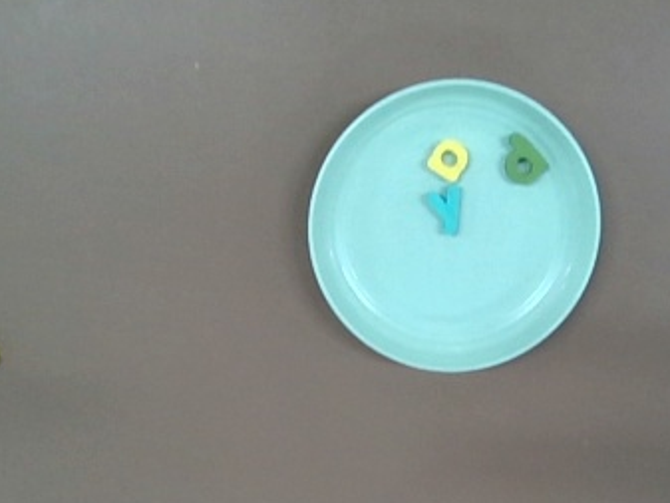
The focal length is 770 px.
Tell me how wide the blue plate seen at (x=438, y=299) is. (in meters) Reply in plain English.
I'd say 0.198 metres.

